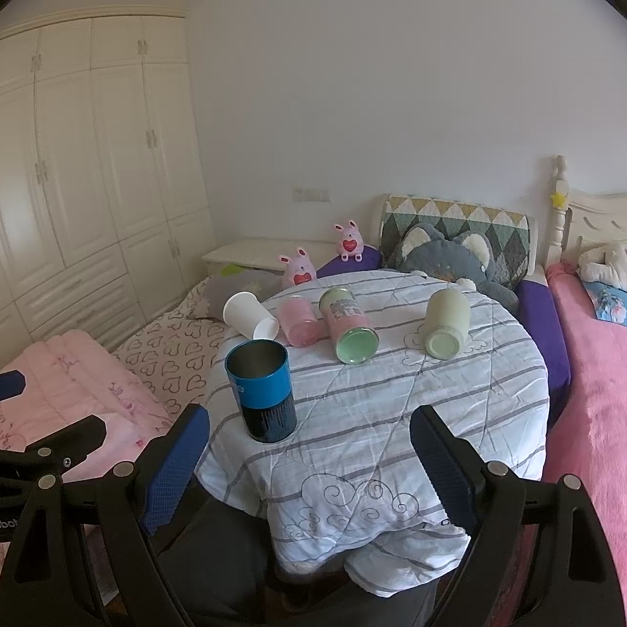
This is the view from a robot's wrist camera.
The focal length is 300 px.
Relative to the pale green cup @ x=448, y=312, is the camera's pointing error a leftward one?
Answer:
yes
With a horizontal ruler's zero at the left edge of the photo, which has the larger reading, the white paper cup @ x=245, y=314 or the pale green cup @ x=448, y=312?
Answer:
the pale green cup
